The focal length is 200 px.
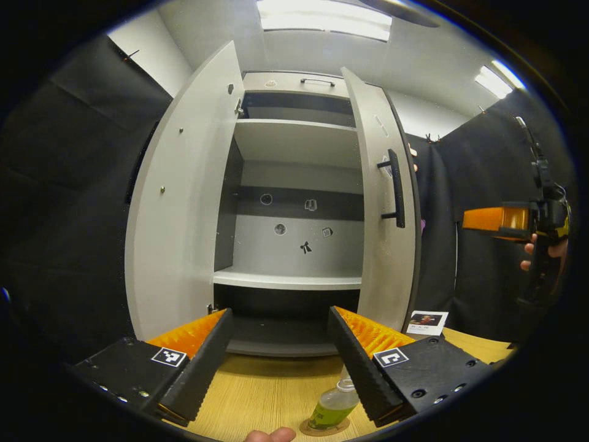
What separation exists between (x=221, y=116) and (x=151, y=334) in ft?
1.382

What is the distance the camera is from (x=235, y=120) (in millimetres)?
427

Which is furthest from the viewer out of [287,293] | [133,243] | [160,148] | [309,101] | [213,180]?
[287,293]

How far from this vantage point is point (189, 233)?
25.9 centimetres

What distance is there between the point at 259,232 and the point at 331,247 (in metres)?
0.254

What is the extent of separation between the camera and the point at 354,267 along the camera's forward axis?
682mm

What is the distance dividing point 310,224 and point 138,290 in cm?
57.9

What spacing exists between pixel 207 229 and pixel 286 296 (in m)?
0.414

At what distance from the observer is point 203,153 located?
10.93 inches

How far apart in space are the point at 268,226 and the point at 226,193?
0.215m

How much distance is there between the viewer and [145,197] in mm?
147

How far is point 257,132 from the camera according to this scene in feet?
1.619

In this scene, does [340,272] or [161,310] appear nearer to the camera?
[161,310]

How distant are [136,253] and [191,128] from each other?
195 mm

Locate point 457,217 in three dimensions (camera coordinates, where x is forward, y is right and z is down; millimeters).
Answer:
(729, 808, -28)

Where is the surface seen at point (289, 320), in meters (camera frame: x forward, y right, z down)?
(0.584, -0.013, 0.375)

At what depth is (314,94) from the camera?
48.8 cm

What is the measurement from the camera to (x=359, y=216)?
0.693 meters

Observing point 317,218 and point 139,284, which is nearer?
point 139,284

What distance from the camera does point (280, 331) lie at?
49.1 cm

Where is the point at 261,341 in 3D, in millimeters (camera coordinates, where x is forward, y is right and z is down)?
(416, -83, 348)

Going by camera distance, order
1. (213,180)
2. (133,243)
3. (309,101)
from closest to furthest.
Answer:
(133,243), (213,180), (309,101)

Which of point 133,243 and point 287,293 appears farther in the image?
point 287,293
